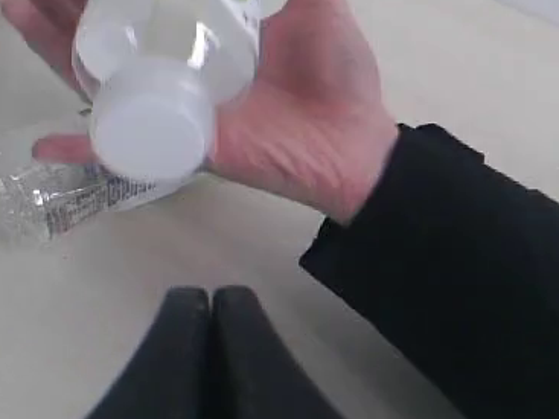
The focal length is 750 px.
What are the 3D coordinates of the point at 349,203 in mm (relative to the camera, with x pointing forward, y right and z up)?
(311, 28, 3)

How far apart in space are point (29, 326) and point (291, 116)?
18.4 centimetres

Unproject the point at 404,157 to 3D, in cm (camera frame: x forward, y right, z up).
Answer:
(31.3, 5.1, 2.1)

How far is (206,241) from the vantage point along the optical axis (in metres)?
0.436

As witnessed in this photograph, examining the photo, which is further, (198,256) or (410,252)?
(198,256)

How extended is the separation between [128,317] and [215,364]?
0.311m

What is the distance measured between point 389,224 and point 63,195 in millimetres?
160

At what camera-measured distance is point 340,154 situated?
0.999 feet

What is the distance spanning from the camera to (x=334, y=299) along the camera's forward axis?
1.441ft

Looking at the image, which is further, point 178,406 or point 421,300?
point 421,300

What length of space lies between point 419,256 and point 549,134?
0.284 meters

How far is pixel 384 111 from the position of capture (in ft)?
1.030

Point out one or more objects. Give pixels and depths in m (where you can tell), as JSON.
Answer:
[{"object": "fruit-label bottle", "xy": [174, 26], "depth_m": 0.217}, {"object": "plain clear bottle", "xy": [64, 194]}]

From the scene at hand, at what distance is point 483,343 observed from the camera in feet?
1.032

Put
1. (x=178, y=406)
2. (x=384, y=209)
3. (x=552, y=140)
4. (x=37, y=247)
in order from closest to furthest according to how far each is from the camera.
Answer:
(x=178, y=406) < (x=384, y=209) < (x=37, y=247) < (x=552, y=140)

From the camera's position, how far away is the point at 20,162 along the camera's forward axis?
0.362 m

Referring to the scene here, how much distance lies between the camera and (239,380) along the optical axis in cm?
9.0

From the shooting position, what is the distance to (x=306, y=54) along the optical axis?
11.81 inches
